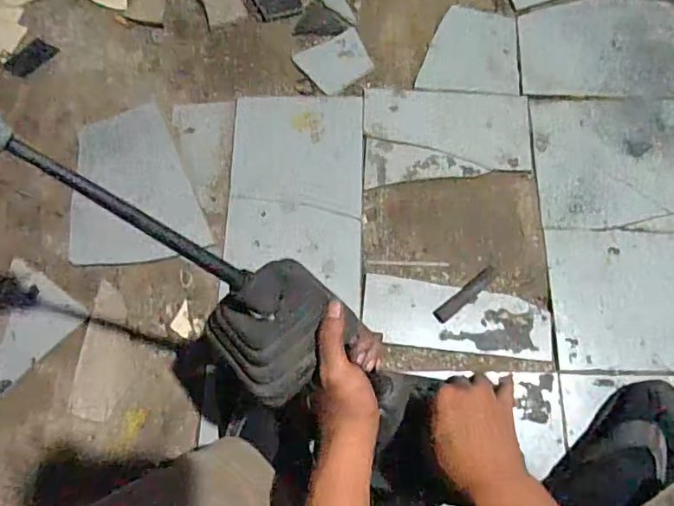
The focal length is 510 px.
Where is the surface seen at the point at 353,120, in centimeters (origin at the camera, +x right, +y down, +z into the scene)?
(2.3, -19.0, 73.1)

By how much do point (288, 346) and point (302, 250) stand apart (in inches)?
11.93

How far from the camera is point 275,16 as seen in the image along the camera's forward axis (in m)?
0.770

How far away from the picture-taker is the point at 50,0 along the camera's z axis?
2.495 ft

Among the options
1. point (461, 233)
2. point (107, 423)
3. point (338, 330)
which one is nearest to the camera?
point (338, 330)

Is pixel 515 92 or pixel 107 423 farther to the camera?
pixel 515 92

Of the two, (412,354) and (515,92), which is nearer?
(412,354)

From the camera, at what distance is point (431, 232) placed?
0.702m

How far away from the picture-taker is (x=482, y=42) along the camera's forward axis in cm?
76.4

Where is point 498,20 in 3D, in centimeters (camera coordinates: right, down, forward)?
(24.6, -35.4, 77.2)

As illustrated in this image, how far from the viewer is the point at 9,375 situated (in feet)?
2.086

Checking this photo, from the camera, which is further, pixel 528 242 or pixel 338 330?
pixel 528 242

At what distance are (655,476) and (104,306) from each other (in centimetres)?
67.1

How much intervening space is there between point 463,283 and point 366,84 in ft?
1.058

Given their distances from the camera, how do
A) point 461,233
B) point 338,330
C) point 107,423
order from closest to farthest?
point 338,330, point 107,423, point 461,233

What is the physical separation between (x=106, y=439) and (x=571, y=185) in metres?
0.693

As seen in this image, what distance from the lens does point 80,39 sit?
756 millimetres

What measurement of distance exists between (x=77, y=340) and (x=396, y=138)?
50.6 cm

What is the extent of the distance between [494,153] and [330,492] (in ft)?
1.720

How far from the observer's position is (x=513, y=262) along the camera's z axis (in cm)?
68.4

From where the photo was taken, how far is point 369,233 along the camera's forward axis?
2.290ft

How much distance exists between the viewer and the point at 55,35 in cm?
75.4

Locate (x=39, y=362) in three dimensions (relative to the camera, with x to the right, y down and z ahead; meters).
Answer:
(-0.377, 0.139, 0.644)
